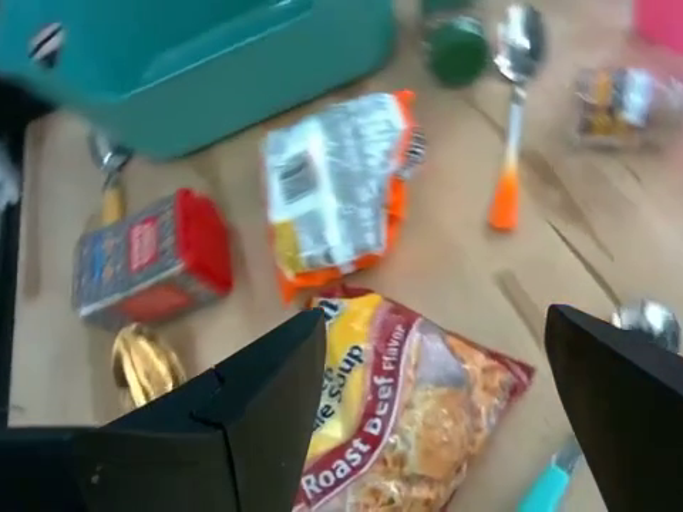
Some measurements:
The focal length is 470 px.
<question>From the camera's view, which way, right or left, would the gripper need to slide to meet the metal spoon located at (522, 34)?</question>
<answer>right</answer>
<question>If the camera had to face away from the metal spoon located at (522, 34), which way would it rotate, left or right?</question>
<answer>left</answer>
